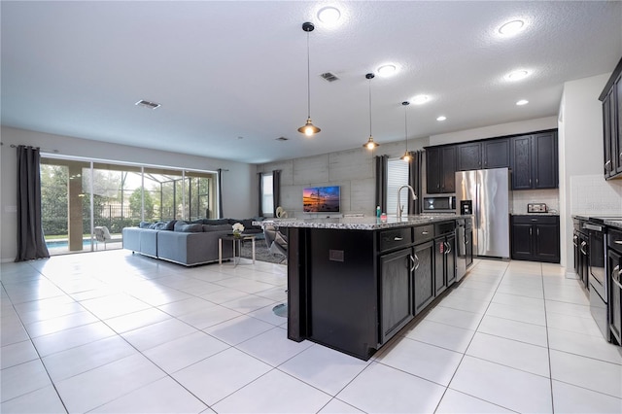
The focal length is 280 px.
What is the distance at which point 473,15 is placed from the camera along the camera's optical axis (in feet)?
8.34

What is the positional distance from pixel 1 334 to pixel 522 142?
7572 millimetres

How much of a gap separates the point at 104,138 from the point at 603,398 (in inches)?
344

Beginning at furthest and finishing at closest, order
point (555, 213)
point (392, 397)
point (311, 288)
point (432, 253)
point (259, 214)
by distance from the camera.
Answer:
point (259, 214) → point (555, 213) → point (432, 253) → point (311, 288) → point (392, 397)

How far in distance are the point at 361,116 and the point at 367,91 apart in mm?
1125

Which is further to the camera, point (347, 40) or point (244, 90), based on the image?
point (244, 90)

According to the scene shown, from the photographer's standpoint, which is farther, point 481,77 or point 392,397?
point 481,77

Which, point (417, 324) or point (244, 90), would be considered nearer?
point (417, 324)

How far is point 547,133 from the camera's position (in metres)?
5.12

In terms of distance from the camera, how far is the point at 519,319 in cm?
262

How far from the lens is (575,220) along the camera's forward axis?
3666mm

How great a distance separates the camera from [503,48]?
3.05 meters

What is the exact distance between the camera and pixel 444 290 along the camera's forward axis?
10.4 ft

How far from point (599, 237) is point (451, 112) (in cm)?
335

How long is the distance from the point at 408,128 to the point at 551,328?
15.5 feet

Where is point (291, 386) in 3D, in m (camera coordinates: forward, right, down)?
(1.67, -0.12, 1.06)

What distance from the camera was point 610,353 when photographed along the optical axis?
6.51 feet

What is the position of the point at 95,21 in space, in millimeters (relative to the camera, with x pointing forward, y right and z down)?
(2590, -1962, -1688)

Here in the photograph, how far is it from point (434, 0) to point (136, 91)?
3980 millimetres

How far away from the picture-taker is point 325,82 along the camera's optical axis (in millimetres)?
3850

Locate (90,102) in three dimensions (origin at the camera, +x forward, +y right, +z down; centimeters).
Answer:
(452, -350, -166)

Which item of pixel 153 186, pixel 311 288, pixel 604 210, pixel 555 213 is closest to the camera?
pixel 311 288

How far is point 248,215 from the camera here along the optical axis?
35.6 feet
